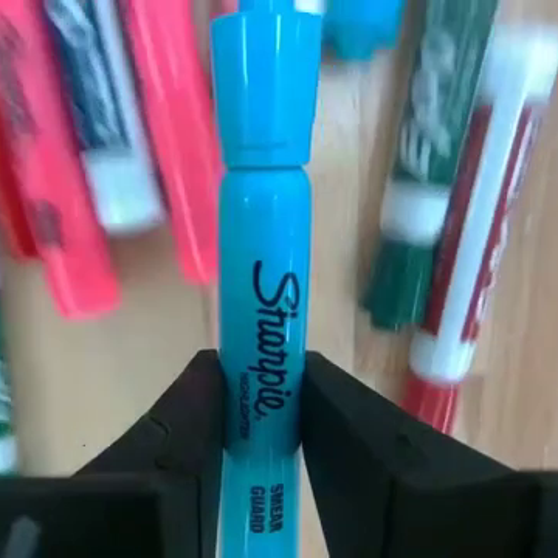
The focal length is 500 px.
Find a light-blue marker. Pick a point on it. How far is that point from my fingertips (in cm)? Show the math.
Where the fingertips would meet: pixel (259, 367), depth ≈ 10.9 cm
Light-blue marker: pixel (265, 202), depth ≈ 8.3 cm
Forward = object depth − fingertip depth = 8.3 − 10.9 = -2.6 cm
Right of the fingertips ≈ -0.2 cm
Down from the fingertips ≈ -3.2 cm
Straight-line distance = √(forward² + right² + down²) = √((-2.6)² + (-0.2)² + (-3.2)²) = 4.1 cm
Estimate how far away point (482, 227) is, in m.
0.13
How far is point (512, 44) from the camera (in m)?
0.12
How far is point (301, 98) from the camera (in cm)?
8.0
